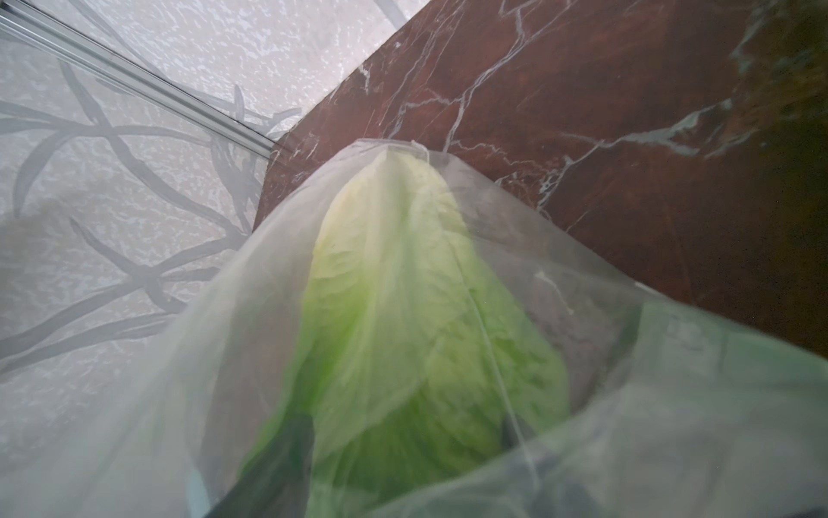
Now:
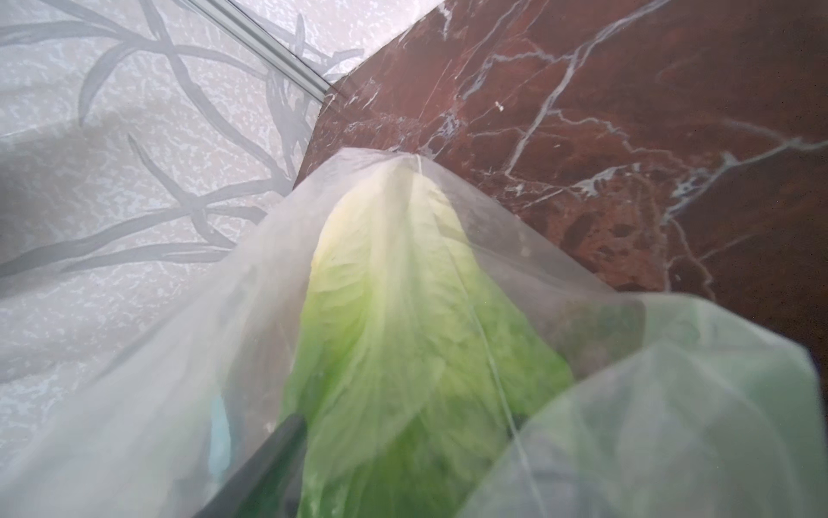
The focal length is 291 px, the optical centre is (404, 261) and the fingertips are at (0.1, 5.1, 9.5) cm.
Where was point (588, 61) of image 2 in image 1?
[472, 101]
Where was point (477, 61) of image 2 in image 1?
[394, 109]
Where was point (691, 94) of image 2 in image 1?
[539, 118]
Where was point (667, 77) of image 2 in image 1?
[523, 107]
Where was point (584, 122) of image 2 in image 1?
[476, 147]
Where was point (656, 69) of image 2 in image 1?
[516, 103]
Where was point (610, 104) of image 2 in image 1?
[491, 132]
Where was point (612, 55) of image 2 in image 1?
[487, 95]
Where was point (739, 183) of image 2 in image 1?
[576, 176]
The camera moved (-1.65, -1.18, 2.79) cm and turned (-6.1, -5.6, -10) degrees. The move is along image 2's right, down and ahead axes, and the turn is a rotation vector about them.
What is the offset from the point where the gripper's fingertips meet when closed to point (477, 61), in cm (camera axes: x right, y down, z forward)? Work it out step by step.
Match in image 1: (394, 109)
Lens distortion: small, but non-square pixels can throw off triangulation
Depth by eye ≈ 24.7 cm
Right of the camera ≈ 6.2 cm
Down from the camera ≈ -15.8 cm
Offset = (right, down, depth) - fingertips = (6.2, -15.8, 24.7) - (0.1, 5.1, 9.5) = (6.1, -20.9, 15.2) cm
Is that point where the fingertips would close? no
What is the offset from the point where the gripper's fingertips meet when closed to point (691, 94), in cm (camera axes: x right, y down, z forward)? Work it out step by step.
Match in image 1: (539, 118)
Lens distortion: small
With the camera's turn undone = (539, 118) rotated by (6.1, 5.6, 10) degrees = (614, 99)
Parallax in x = 614 - 691 = -77 px
Pixels from centre = 614 - 404 = 210 px
Depth = (focal length × move right - pixels from centre × move ahead) / parallax = (291 × (-1.65) - 210 × 2.79) / (-77) = (-480.15 - 585.9) / (-77) = -1066.05 / (-77) = 13.8 cm
Right of the camera ≈ 13.7 cm
Down from the camera ≈ -7.3 cm
Offset = (right, down, depth) - fingertips = (13.7, -7.3, 13.8) - (0.1, 5.1, 9.5) = (13.6, -12.4, 4.3) cm
Is that point where the fingertips would close? no
